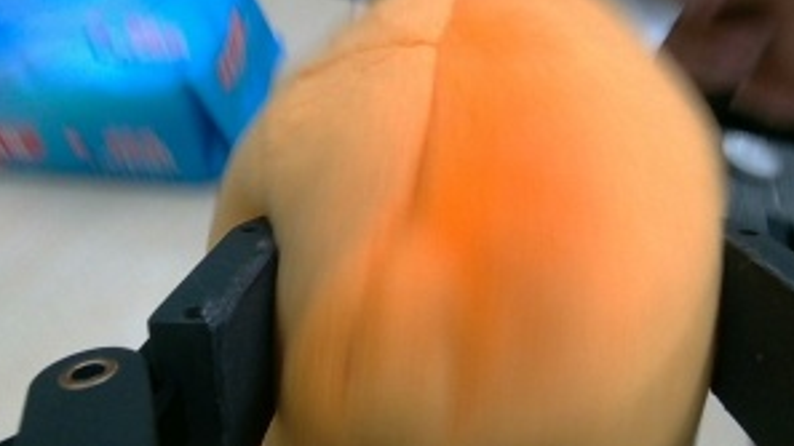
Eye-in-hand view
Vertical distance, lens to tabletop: 7.5 inches
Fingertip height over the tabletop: 4.4 inches
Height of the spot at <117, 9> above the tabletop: 2.6 inches
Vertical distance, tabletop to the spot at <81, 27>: 2.6 inches
